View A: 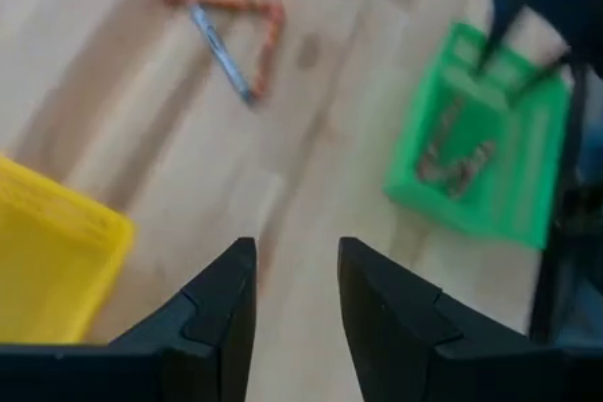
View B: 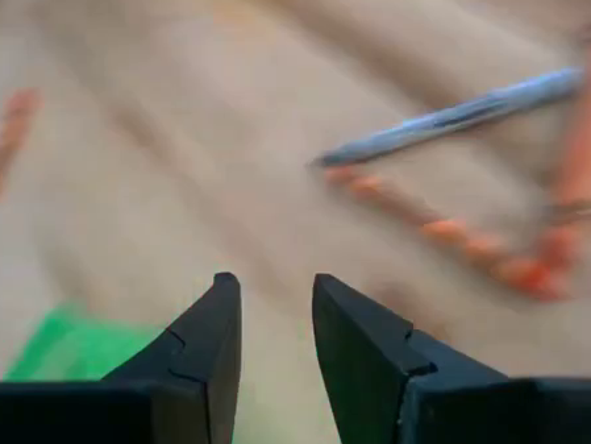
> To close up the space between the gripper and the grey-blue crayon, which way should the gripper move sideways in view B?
right
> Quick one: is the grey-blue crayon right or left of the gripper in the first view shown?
left
